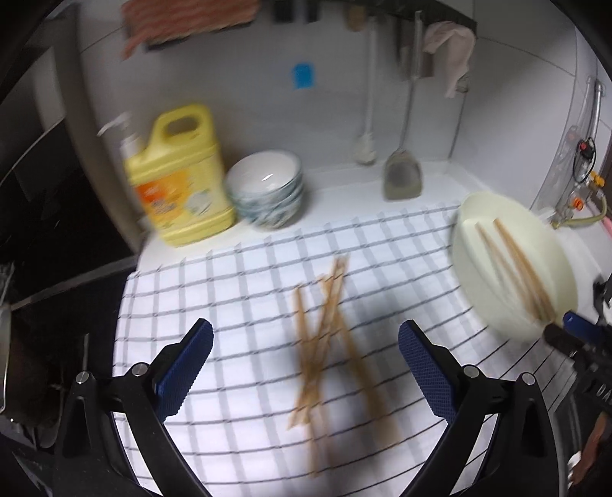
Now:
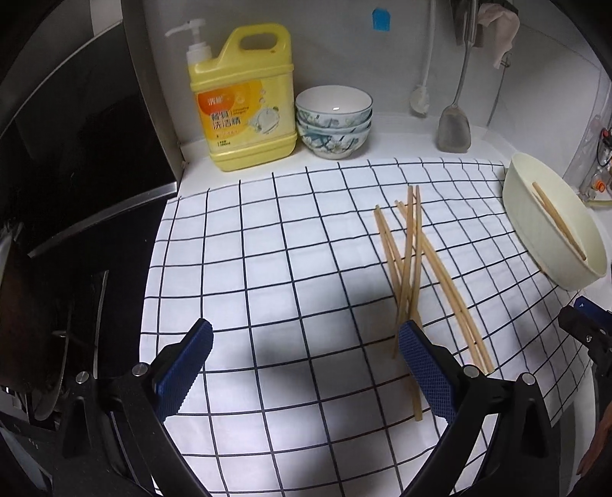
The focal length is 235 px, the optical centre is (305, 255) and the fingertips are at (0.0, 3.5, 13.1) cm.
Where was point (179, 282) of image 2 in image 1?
[138, 355]
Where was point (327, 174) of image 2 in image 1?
[257, 251]
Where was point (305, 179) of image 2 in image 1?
[239, 257]
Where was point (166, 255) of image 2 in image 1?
[129, 329]
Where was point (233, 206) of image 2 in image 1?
[179, 285]
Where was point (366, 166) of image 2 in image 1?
[296, 238]
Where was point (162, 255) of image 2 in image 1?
[126, 328]
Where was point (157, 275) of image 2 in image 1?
[122, 347]
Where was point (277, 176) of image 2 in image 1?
[215, 253]
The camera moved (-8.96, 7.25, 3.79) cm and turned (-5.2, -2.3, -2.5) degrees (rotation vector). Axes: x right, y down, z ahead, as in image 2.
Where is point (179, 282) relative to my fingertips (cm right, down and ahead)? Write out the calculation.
Match in image 1: (138, 355)
Lens distortion: too large to triangulate
Depth: about 22.5 cm
Right of the camera: about -13.6 cm
Down from the camera: about 2.8 cm
From the fingertips = (right, down, depth) - fingertips = (-13.6, 2.8, 22.5) - (0.0, 3.5, 13.1) = (-13.6, -0.7, 9.4) cm
Between the fingers? no
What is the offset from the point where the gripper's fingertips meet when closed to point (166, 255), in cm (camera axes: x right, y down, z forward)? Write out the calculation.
Match in image 1: (129, 329)
Lens distortion: too large to triangulate
Depth: about 24.0 cm
Right of the camera: about -16.3 cm
Down from the camera: about 0.0 cm
From the fingertips = (right, down, depth) - fingertips = (-16.3, 0.0, 24.0) - (0.0, 3.5, 13.1) = (-16.3, -3.5, 10.9) cm
Between the fingers? no
